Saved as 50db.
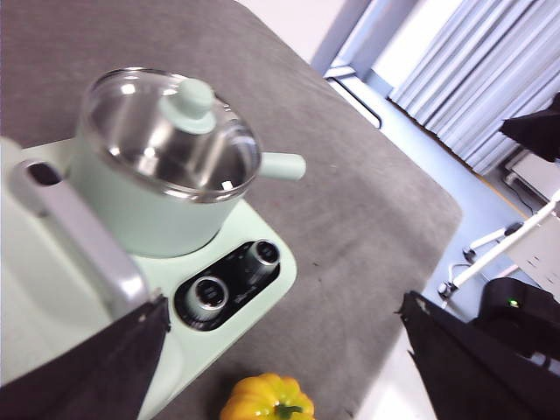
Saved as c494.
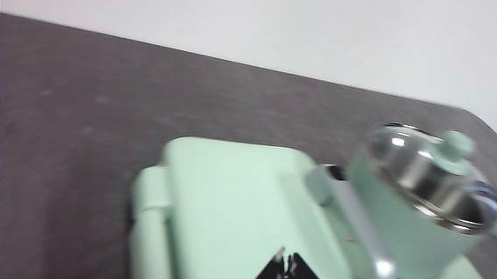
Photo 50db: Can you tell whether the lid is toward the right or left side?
left

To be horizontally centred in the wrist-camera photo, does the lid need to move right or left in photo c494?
left

